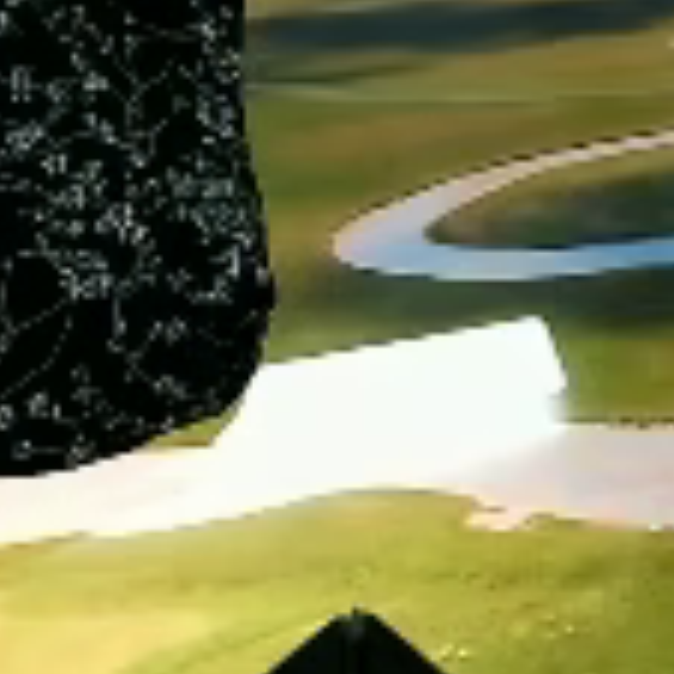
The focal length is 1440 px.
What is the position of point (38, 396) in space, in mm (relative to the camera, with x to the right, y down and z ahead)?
(-104, 21, 500)

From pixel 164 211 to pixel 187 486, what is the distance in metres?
0.100

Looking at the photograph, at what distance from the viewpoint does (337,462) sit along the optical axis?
52.8cm

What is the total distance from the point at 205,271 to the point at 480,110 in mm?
168

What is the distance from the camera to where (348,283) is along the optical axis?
1.888ft

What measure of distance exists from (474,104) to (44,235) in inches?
8.54

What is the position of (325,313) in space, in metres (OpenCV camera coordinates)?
(-0.005, -0.009, 0.567)

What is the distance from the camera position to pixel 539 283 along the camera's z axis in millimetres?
589

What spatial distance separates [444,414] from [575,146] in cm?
15.7

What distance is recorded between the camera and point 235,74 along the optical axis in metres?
0.606

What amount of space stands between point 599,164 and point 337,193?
119 millimetres

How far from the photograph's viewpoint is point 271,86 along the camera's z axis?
612mm

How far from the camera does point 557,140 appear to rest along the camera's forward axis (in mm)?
631

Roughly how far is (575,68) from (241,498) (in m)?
0.264

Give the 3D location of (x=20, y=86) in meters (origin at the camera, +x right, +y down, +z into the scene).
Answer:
(-0.113, -0.090, 0.522)

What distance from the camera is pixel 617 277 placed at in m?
0.593

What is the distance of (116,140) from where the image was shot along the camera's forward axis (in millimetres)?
532

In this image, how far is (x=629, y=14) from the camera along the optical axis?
0.675 meters
